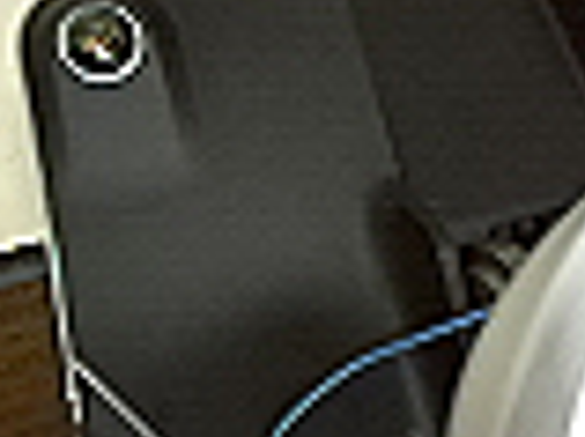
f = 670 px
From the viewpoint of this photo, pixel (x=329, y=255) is 0.426 m away.
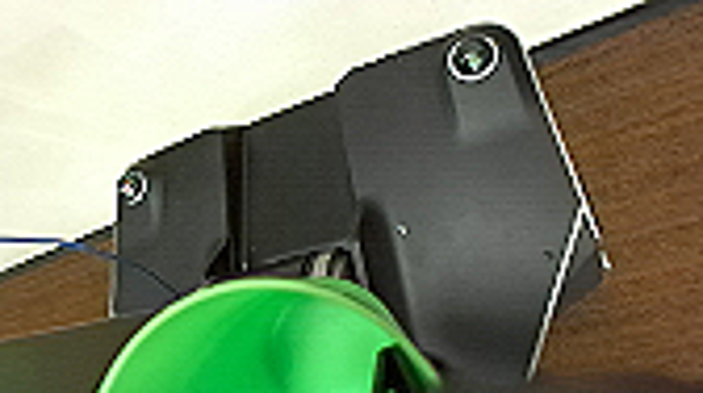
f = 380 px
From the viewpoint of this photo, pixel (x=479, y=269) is 0.385 m away.
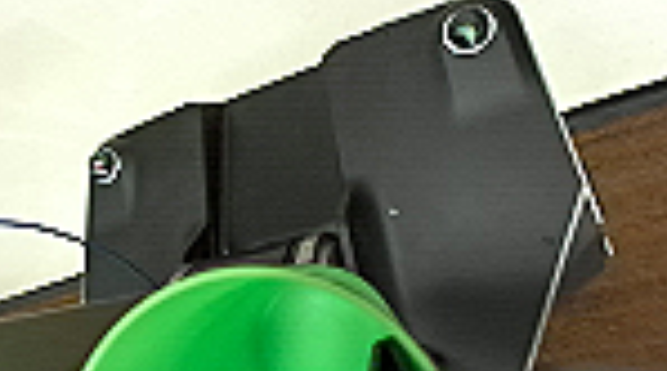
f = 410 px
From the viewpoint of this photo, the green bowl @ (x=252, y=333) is 0.171 m away.
